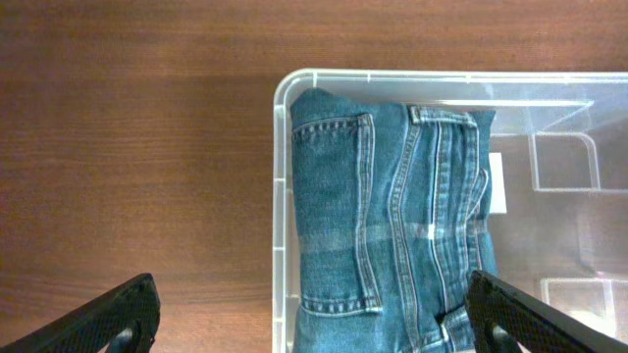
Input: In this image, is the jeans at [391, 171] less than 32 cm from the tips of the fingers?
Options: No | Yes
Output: Yes
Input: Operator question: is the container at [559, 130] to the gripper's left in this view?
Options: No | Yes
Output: No
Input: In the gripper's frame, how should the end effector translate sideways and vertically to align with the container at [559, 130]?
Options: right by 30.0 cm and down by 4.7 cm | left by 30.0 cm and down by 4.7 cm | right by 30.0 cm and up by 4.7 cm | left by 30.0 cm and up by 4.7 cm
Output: right by 30.0 cm and down by 4.7 cm
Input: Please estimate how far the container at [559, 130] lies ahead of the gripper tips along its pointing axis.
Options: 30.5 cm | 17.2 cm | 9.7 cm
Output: 30.5 cm
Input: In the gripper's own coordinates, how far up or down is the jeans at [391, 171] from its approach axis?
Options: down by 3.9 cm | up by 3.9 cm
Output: down by 3.9 cm
